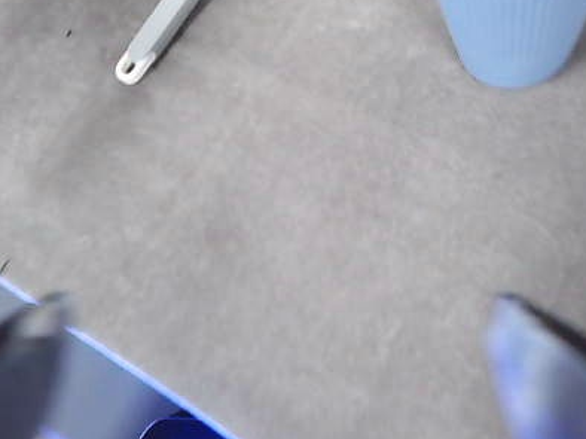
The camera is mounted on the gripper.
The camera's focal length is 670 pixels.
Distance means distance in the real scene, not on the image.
est. distance point (x=384, y=12) to point (x=585, y=5): 126mm
lens-to-point (x=258, y=250) distance: 349mm
point (x=67, y=399) depth value: 1095mm
point (x=272, y=70) ↔ point (x=345, y=23) distance: 50mm
